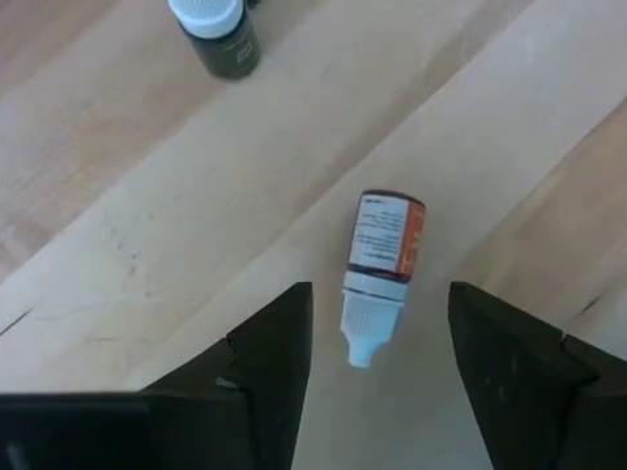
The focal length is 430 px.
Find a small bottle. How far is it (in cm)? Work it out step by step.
Pixel: (391, 210)
Edge pixels: (360, 367), (395, 192)
Size in the image = √((395 − 360)² + (367 − 192)²) = 178 px
True size ≈ 5.0 cm
Distance from the camera = focal length × true size ÷ size in the image = 430 × 5.0 ÷ 178 = 12.1 cm
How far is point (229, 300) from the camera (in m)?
0.13
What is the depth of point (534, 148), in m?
0.14
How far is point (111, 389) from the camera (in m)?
0.12
